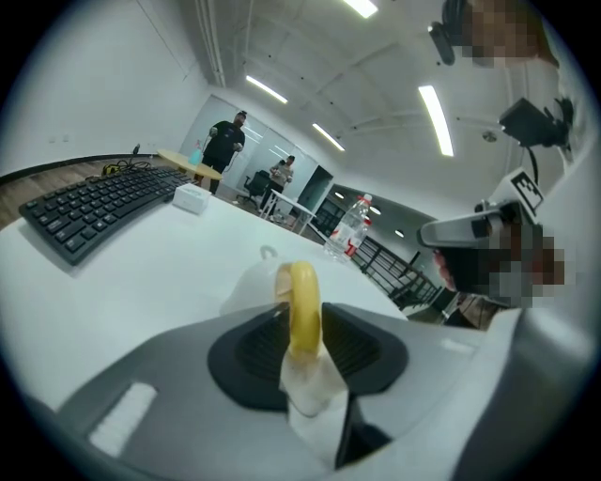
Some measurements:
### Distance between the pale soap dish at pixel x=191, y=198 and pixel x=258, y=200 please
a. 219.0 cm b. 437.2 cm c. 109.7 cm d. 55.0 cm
b

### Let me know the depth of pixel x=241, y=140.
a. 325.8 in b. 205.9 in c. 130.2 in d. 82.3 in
d

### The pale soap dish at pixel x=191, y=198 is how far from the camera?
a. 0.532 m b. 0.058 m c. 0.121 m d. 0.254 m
d

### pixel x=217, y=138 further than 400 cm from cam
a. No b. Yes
a

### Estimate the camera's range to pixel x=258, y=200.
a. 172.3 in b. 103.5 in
a

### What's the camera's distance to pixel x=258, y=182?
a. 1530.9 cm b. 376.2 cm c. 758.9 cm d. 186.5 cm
b

